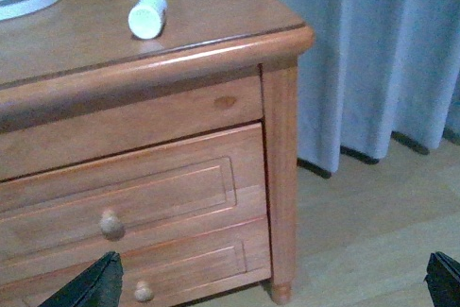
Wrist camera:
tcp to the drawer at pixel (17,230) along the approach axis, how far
24.9cm
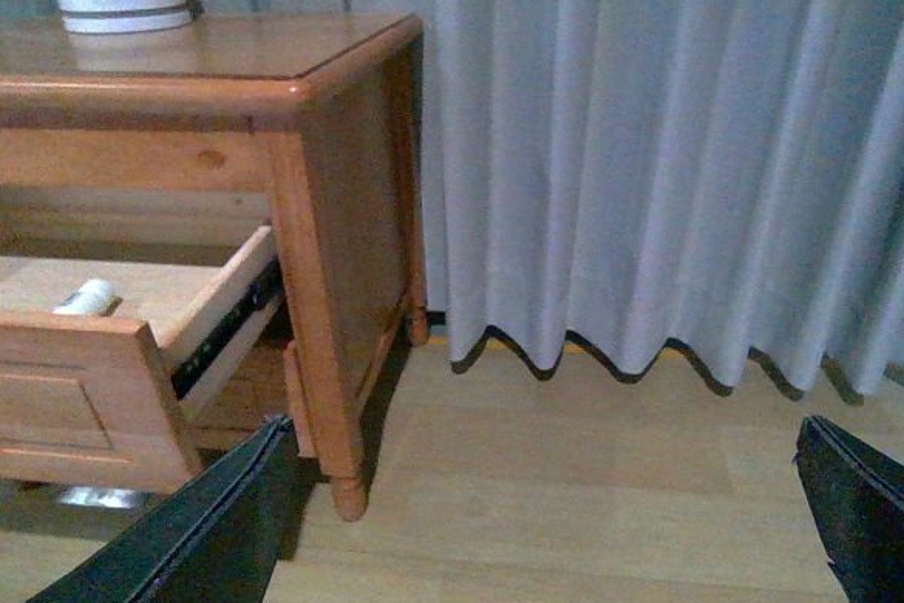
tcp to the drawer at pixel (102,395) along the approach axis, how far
20.5cm
